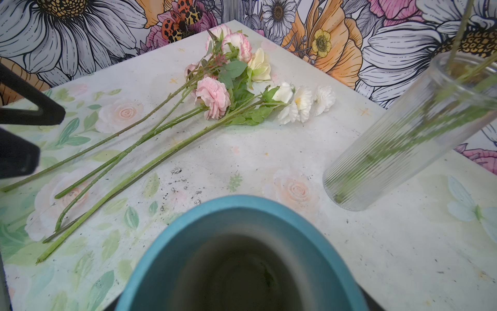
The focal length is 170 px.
Fingertips: closer than 11 cm to the slightly soft green stem near (135, 176)?
No
How far left or right should I steer the arm to line up with the vase near (446, 107)?
17.9 cm to the right
My hand camera: how far up or down to the vase near (446, 107) from my aim?
6.1 cm up
How far ahead along the tool axis is the vase near (446, 107) from the TCP?
Approx. 9.4 cm
